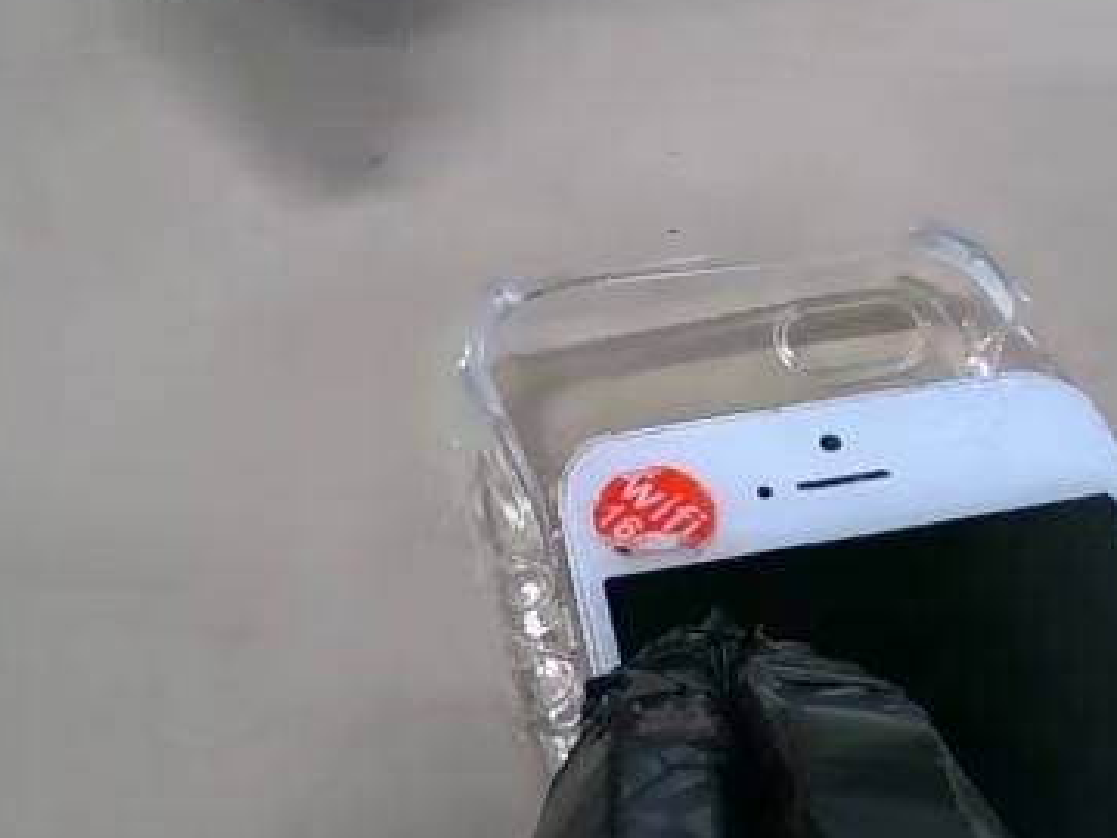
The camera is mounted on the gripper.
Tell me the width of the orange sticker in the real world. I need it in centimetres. roughly 1.0cm
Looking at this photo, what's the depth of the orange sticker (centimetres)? roughly 10.5cm
